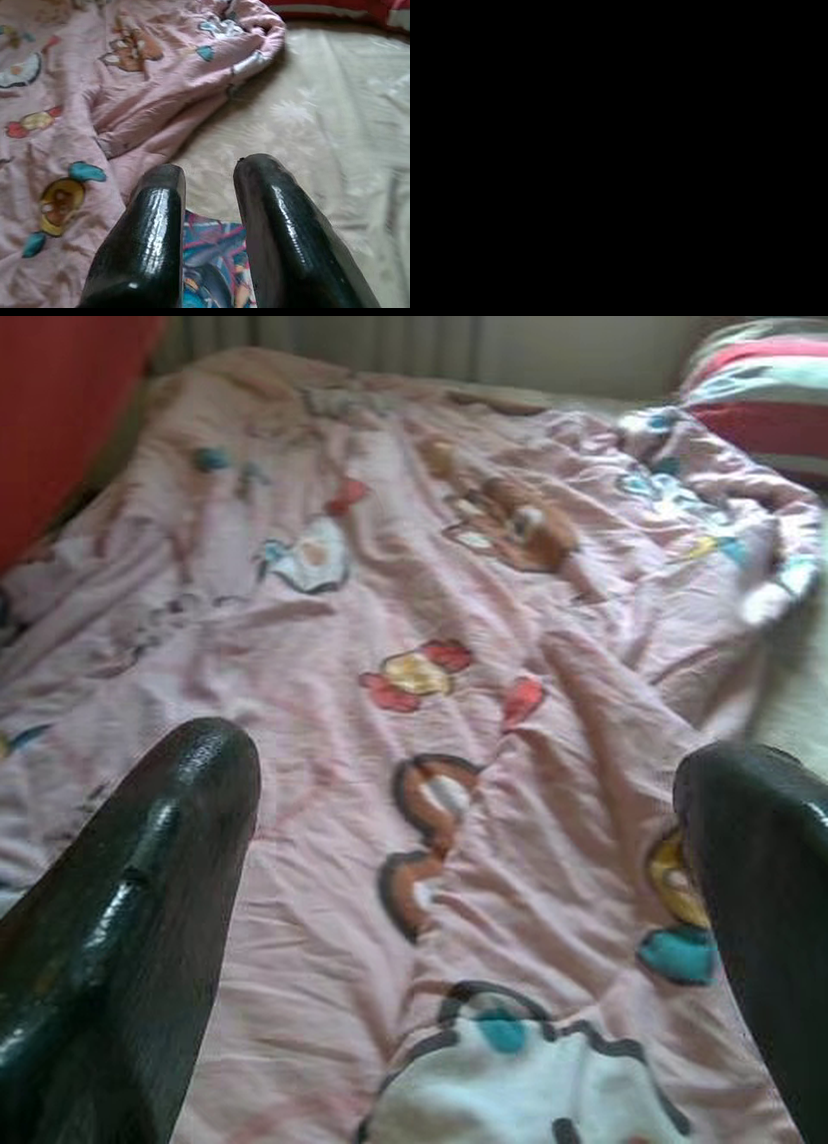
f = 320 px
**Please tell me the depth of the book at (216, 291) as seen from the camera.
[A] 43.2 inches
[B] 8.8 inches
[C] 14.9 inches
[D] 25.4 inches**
C

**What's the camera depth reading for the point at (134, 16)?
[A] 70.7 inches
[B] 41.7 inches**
B

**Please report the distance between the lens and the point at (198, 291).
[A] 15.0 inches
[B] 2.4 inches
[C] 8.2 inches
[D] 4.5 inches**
A

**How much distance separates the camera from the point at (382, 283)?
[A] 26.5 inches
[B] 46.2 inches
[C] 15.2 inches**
C

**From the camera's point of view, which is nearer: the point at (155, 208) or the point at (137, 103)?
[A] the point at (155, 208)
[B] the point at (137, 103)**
A

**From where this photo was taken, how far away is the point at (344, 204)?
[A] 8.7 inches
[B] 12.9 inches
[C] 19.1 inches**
C

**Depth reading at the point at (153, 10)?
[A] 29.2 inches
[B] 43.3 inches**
B

